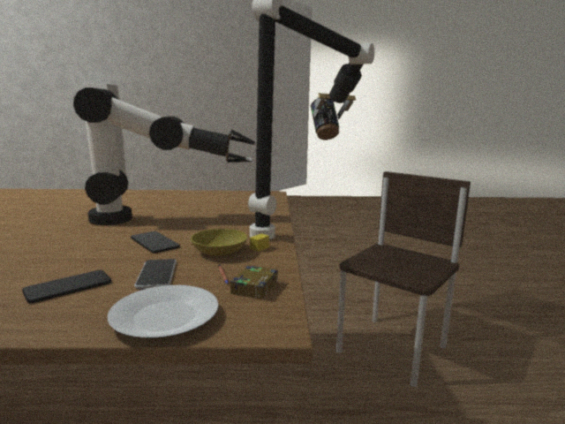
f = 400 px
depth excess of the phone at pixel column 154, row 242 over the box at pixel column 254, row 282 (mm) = 276
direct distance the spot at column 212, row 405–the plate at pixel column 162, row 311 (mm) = 1078
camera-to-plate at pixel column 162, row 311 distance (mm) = 716
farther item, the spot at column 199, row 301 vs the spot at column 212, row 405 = spot at column 212, row 405
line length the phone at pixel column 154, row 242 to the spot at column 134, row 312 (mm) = 372
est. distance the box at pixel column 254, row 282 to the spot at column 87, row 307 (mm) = 308
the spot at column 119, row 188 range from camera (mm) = 1217
